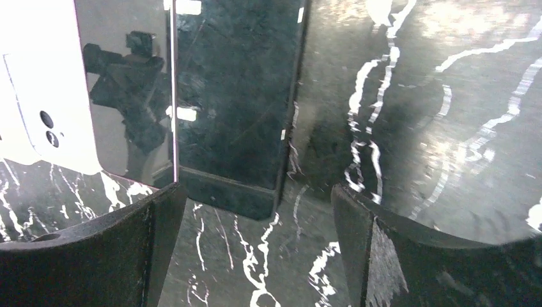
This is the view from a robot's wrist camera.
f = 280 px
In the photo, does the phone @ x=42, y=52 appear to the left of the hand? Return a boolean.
True
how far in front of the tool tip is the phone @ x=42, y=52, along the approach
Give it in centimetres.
10.1 centimetres.
